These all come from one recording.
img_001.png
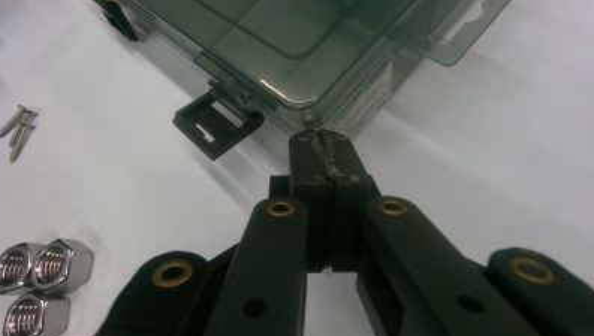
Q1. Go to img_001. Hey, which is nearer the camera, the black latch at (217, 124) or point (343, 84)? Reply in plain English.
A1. Point (343, 84) is closest.

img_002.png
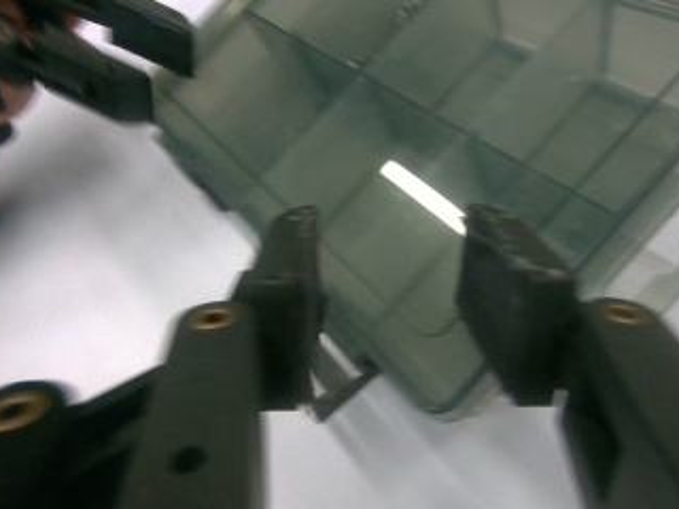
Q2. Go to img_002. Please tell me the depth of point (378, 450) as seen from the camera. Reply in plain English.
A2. I'd estimate 14.9 centimetres.

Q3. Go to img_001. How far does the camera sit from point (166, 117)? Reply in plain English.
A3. It's about 16.4 centimetres away.

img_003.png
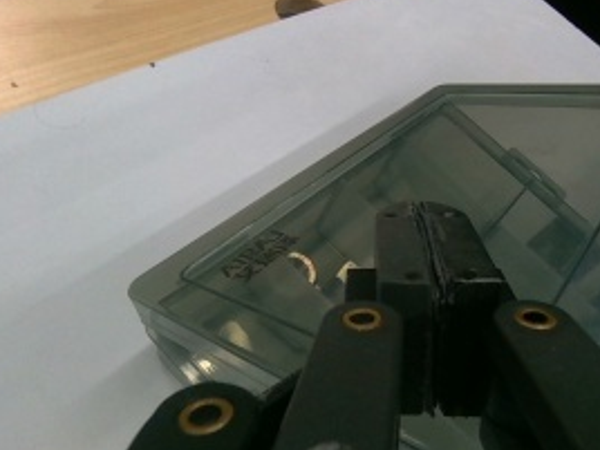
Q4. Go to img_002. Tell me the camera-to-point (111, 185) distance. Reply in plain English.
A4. Approximately 27.7 centimetres.

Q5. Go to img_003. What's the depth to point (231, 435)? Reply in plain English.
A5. Estimated at 5.8 centimetres.

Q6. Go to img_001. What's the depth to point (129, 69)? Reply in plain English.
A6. 18.5 centimetres from the camera.

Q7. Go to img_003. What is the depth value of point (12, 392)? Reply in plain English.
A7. 18.2 centimetres.

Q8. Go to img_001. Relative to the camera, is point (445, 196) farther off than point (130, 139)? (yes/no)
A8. no

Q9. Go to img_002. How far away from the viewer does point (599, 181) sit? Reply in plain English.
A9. Around 15.3 centimetres.

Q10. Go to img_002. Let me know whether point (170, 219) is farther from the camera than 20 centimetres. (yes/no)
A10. yes

